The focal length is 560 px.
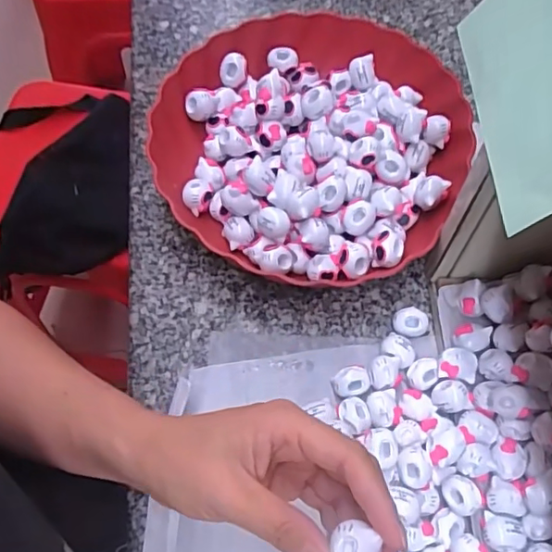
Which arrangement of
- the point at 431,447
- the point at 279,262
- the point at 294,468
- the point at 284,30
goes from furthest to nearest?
the point at 284,30
the point at 279,262
the point at 431,447
the point at 294,468

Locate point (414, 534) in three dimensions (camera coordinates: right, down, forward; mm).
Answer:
(85, 160, 321)

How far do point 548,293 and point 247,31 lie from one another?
326mm

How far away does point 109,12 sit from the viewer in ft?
3.495

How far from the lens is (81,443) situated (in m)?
0.274

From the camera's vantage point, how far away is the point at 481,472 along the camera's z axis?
1.069 ft

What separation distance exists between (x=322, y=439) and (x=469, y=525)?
0.170 meters

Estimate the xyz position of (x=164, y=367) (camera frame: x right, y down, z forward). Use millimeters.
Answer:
(-79, 69, 404)

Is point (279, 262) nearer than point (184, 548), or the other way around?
point (184, 548)

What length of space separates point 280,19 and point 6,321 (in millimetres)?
337

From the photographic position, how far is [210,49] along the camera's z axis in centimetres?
48.8

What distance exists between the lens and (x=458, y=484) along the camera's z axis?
328 mm

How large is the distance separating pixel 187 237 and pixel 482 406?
0.256 meters

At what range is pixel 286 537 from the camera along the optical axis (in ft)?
0.701

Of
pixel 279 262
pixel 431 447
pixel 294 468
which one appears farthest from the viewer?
pixel 279 262

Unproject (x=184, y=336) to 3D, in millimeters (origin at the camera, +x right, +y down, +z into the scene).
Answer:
(-66, 48, 414)

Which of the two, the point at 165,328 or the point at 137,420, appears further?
the point at 165,328

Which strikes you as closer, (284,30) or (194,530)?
(194,530)

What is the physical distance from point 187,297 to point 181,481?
0.212 m

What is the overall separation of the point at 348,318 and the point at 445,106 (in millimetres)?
200

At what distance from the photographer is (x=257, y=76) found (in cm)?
51.0

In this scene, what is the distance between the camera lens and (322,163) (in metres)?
0.437

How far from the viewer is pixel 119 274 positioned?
0.770m
